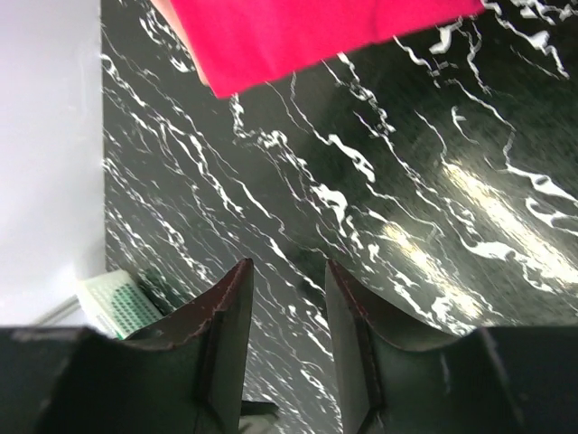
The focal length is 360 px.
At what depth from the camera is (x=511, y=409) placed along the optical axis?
31 millimetres

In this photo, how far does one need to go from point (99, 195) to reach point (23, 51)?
0.37 metres

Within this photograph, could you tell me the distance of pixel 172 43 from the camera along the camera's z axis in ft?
1.20

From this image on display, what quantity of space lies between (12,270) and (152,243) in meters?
0.27

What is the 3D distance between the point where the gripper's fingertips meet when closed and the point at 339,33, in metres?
0.17

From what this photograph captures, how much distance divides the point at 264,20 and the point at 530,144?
18.6 centimetres

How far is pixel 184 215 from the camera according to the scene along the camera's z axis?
545 mm

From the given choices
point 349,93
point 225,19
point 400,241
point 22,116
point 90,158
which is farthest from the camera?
point 90,158

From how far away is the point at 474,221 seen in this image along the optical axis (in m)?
0.26

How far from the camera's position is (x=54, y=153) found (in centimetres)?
53.4

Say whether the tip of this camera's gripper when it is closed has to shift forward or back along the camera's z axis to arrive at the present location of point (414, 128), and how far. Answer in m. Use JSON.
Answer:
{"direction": "forward", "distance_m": 0.105}

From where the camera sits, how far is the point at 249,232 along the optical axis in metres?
0.46

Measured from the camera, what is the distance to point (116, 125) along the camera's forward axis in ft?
1.75

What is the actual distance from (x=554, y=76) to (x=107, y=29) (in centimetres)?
46.1

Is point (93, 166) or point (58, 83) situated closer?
point (58, 83)

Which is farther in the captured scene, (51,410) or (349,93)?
(349,93)

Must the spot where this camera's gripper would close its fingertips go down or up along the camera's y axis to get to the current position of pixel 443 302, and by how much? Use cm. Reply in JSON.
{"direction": "down", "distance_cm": 5.4}

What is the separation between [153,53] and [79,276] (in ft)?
2.43

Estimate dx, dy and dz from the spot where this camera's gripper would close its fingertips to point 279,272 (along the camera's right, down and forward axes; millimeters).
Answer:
(-15, 48, 309)

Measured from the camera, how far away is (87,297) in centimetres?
86.6

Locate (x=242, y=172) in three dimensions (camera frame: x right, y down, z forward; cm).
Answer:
(-5.7, -5.5, 40.3)

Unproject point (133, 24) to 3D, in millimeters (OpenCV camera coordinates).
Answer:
(-178, -219, 391)

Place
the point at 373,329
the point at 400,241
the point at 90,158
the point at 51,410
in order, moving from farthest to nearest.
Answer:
1. the point at 90,158
2. the point at 400,241
3. the point at 373,329
4. the point at 51,410

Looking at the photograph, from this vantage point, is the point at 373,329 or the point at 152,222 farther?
the point at 152,222

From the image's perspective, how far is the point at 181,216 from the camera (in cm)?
55.1

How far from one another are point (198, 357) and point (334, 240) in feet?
1.00

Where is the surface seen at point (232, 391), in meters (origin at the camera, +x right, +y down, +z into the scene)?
(-0.017, 0.049, 0.101)
